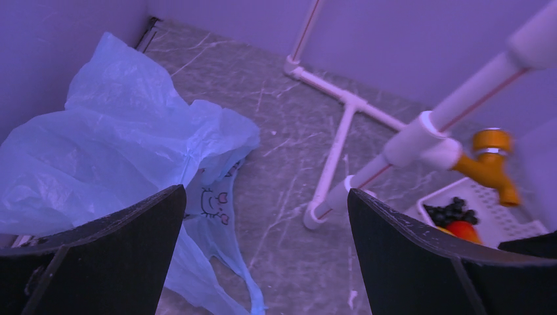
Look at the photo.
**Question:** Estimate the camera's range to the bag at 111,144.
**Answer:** 31.1 centimeters

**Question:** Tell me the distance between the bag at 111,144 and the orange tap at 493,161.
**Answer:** 42.4 centimeters

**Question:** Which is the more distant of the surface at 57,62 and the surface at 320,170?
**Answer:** The surface at 320,170

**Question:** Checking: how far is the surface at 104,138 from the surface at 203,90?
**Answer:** 35.3 centimeters

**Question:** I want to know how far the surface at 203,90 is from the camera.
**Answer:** 63.3 centimeters

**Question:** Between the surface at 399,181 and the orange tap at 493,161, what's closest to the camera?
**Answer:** The orange tap at 493,161

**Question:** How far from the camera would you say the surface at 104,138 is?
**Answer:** 30.7 centimeters

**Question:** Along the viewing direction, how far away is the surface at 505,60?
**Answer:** 20.8 centimeters

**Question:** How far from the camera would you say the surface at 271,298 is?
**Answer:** 45.5 centimeters

